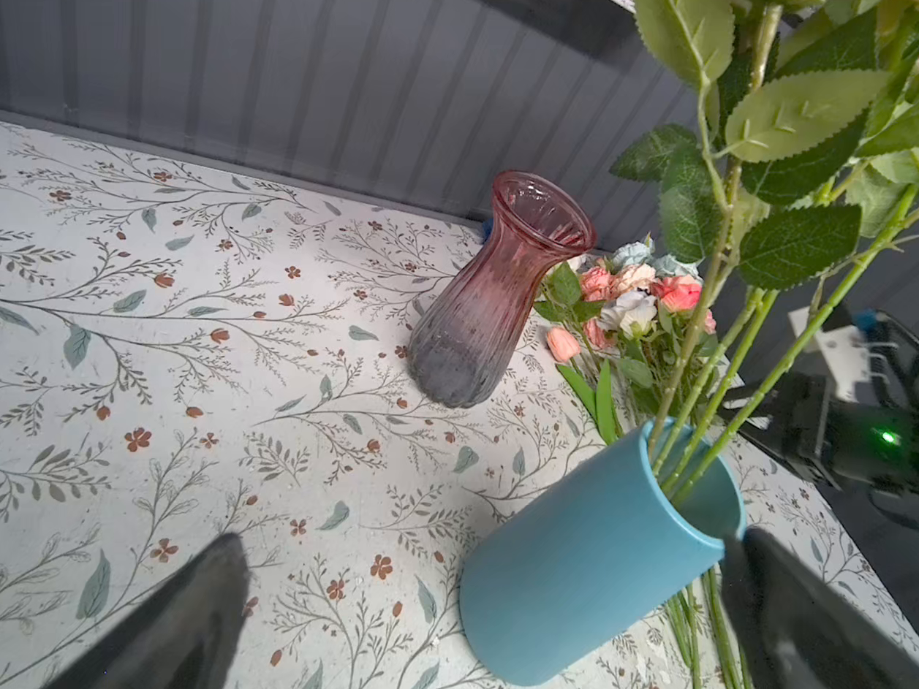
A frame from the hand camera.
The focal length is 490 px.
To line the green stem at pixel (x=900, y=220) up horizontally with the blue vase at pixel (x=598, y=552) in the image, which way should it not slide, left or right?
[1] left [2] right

2

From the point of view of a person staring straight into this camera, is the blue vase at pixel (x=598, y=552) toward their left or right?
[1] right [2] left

2

